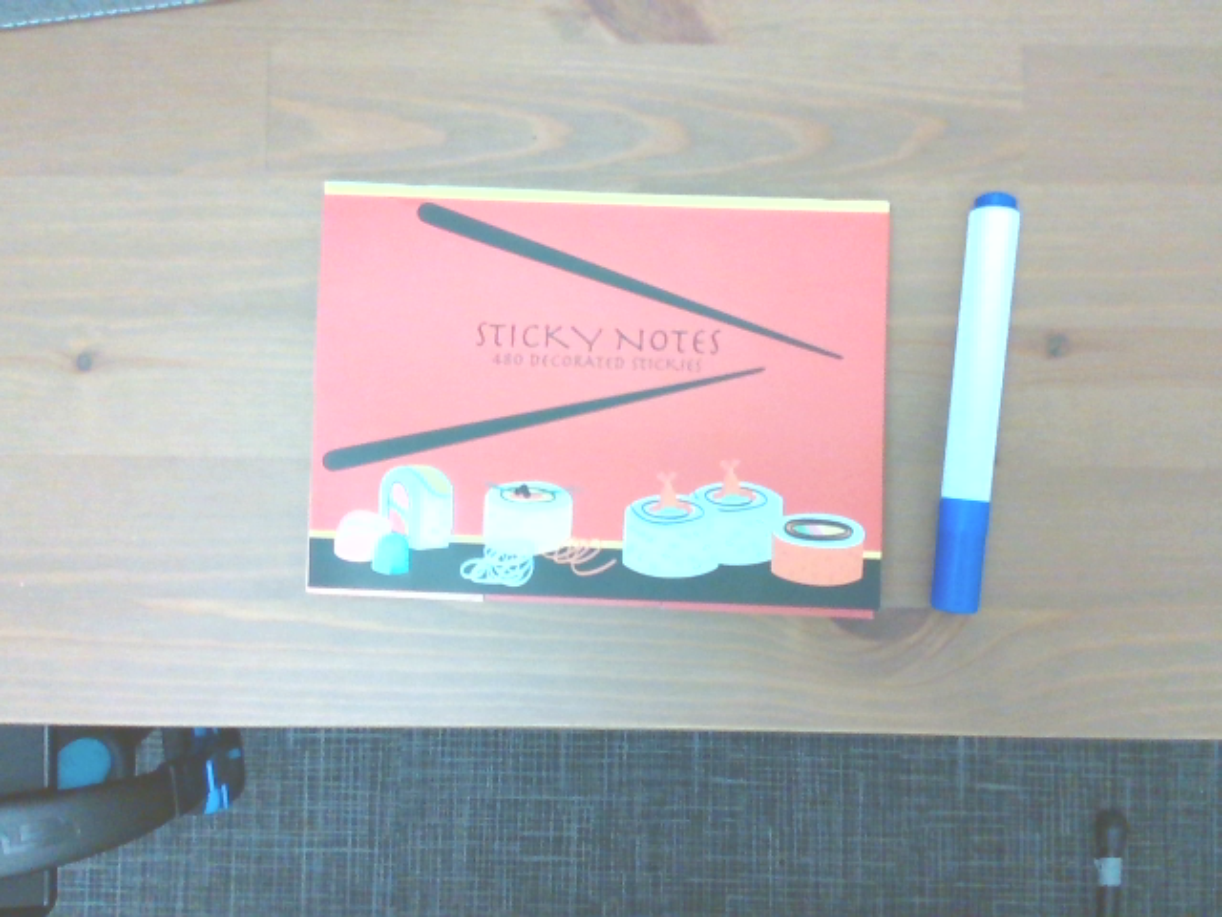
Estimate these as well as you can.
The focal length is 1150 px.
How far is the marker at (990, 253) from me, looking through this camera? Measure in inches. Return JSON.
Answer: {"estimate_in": 13.9}
